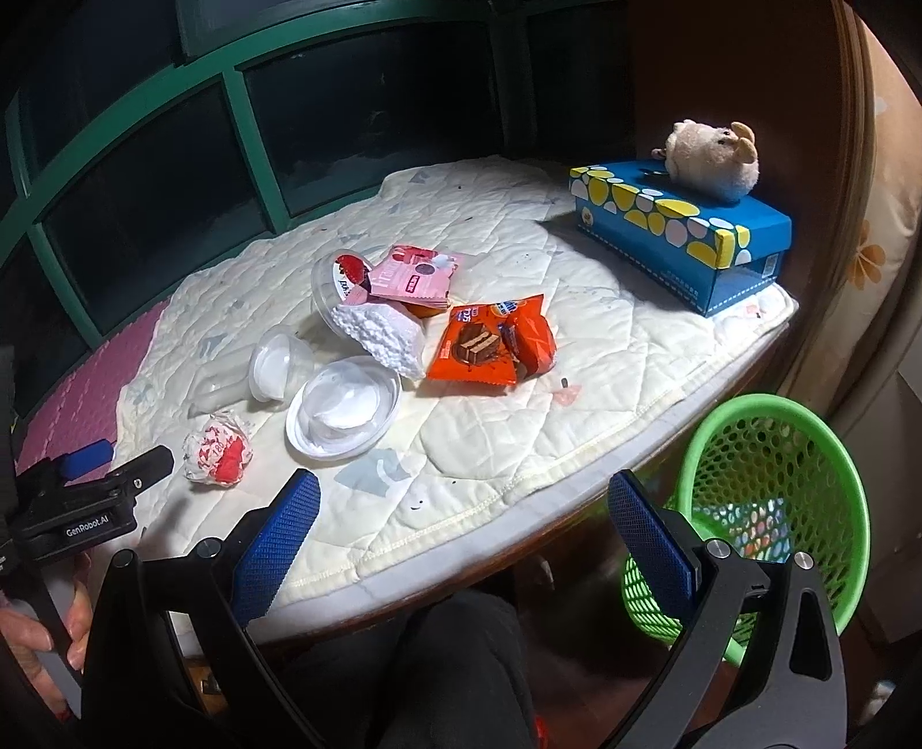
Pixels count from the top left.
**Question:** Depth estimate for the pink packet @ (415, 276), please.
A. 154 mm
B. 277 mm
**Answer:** B.

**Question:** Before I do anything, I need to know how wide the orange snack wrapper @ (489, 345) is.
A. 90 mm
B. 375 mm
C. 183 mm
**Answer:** A.

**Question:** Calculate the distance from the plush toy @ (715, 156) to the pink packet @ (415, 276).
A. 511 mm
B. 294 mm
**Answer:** B.

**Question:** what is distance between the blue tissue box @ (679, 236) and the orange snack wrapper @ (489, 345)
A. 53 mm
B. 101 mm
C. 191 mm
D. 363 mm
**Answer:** C.

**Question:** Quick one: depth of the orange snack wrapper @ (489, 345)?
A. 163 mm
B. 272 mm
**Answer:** B.

